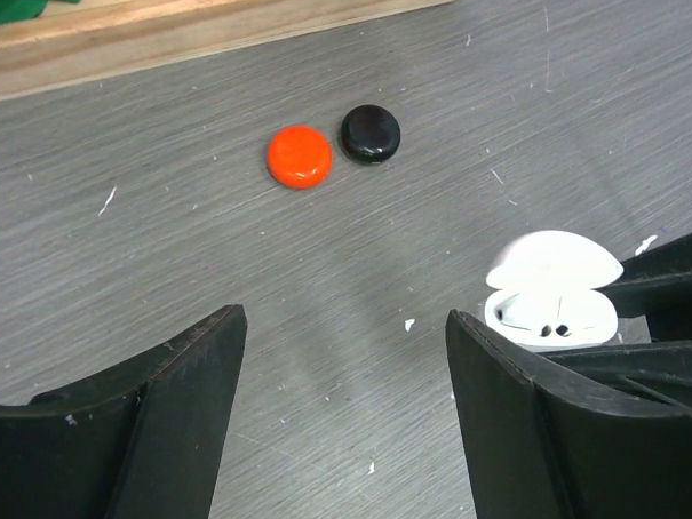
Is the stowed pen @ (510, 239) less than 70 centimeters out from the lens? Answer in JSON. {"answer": null}
Point to an orange puck, then give the depth in centimetres. Answer in JSON. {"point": [299, 157], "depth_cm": 34}
Range to point (122, 69) in centimetres? No need to be exact. Answer in JSON. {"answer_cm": 35}
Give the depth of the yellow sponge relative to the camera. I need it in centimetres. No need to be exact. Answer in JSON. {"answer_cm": null}
Point to the table, then give the depth in centimetres. Answer in JSON. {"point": [156, 253], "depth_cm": 32}
What depth does the camera see the black puck at in centimetres? No need to be exact. Answer in JSON. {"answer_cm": 35}
